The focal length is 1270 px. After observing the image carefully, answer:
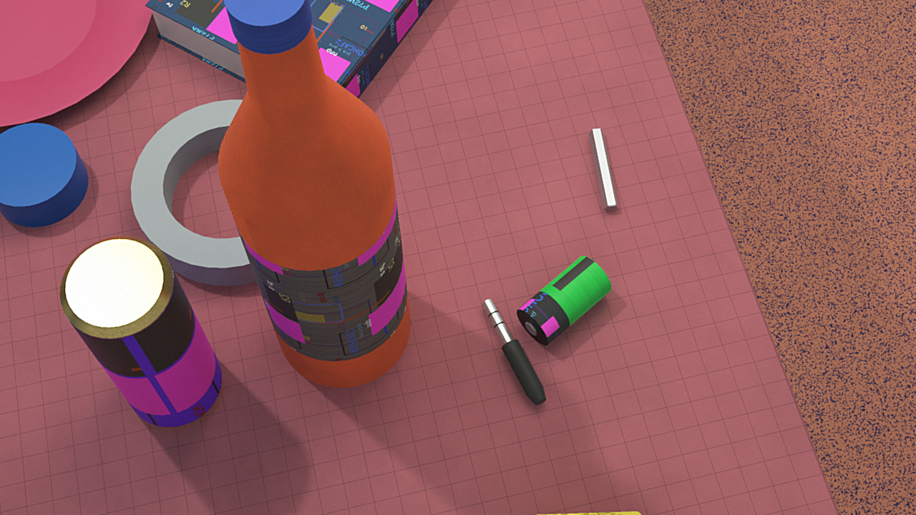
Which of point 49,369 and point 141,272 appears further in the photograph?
point 49,369

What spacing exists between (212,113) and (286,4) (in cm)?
32.1

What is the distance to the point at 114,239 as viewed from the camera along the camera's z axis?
59.8cm

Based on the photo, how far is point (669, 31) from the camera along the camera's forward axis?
1.962 meters

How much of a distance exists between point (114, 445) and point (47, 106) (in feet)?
0.727

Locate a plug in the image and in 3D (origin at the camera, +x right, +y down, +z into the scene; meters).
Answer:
(516, 357), at (0.032, 0.055, 0.702)

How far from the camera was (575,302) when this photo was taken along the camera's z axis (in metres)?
0.702

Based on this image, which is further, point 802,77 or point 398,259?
point 802,77

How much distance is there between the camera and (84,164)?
0.771m

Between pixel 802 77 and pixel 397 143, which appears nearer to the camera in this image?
pixel 397 143

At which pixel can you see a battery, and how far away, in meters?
[564, 300], 0.700 meters

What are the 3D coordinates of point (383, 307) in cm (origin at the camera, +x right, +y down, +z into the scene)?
(-3.7, 2.6, 64.0)

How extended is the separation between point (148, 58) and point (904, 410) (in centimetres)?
122.5

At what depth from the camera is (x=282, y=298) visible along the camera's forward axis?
61.0cm

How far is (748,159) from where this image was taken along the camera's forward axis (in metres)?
1.858

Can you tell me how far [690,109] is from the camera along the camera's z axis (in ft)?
6.229

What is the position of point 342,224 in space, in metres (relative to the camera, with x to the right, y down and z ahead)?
(-0.049, -0.014, 0.541)

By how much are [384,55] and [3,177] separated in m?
0.240

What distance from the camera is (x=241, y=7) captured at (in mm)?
450
